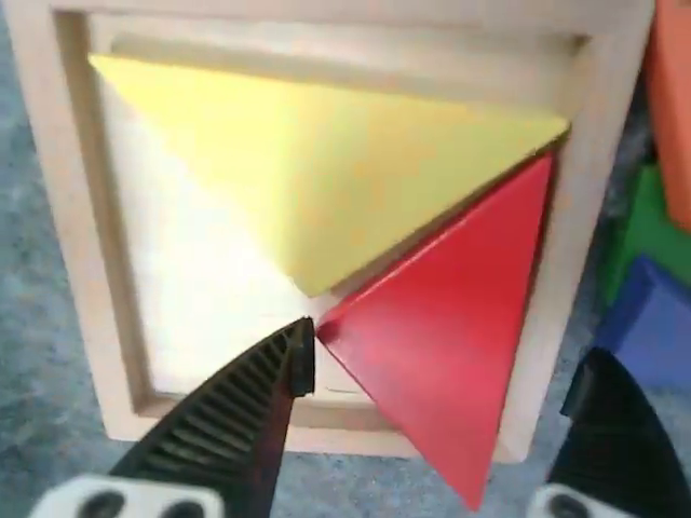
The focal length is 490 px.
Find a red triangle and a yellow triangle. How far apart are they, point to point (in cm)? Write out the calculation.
Red triangle: pixel (454, 292), depth ~ 11.5 cm
Yellow triangle: pixel (325, 174), depth ~ 10.8 cm
Gap in the image plane ~ 4.0 cm
Depth gap = 11.5 - 10.8 = 0.7 cm
Total distance = sqrt(gap in the image plane**2 + depth gap**2) = sqrt(4.0**2 + 0.7**2) = 4.1 cm
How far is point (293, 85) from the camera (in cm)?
10.1
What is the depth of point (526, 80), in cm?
9.9
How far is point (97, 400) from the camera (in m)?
0.15
